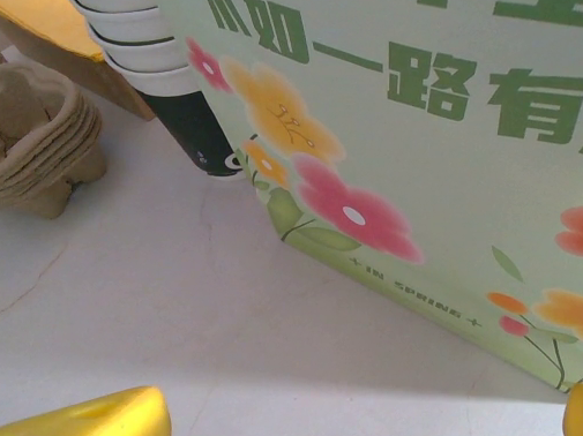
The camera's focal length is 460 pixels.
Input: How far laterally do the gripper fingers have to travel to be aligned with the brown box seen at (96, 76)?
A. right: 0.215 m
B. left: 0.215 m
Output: B
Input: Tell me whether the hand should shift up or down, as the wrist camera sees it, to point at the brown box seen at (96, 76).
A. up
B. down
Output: A
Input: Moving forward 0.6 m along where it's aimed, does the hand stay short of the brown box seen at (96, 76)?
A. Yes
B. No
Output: B
